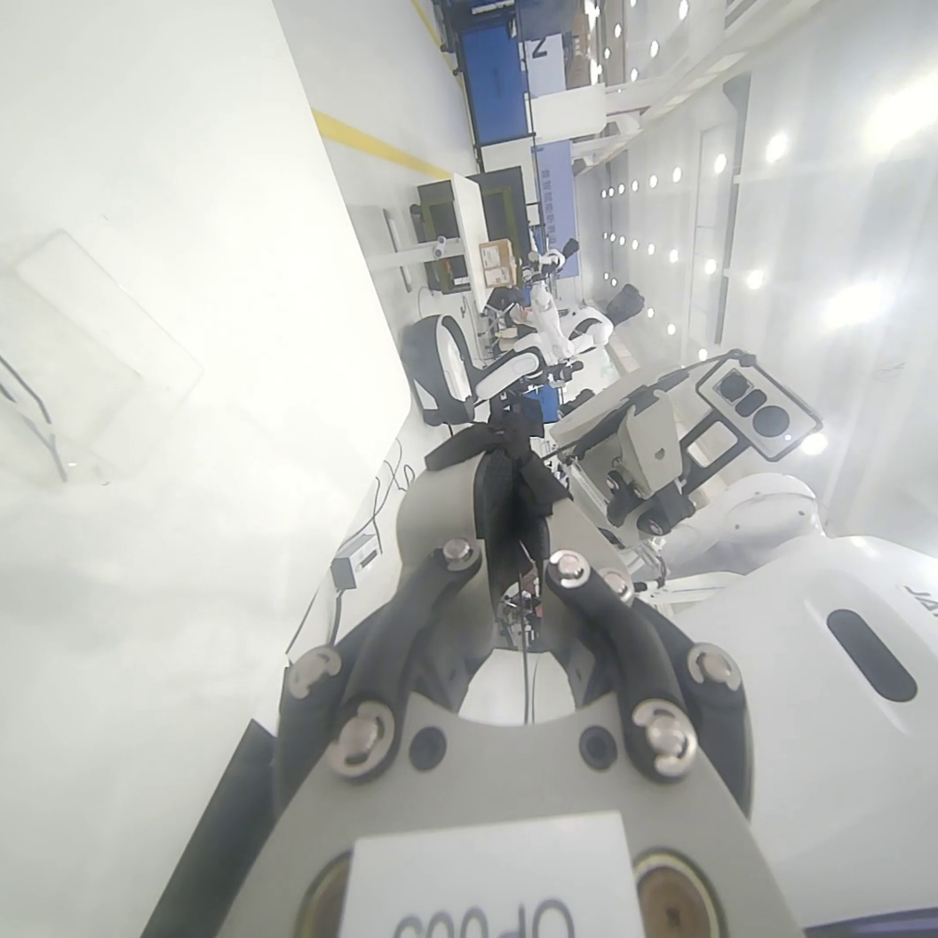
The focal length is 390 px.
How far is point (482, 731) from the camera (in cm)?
6.3
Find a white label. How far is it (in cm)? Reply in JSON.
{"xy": [551, 878], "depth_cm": 4.7}
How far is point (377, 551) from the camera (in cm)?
181.8
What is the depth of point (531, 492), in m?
0.122
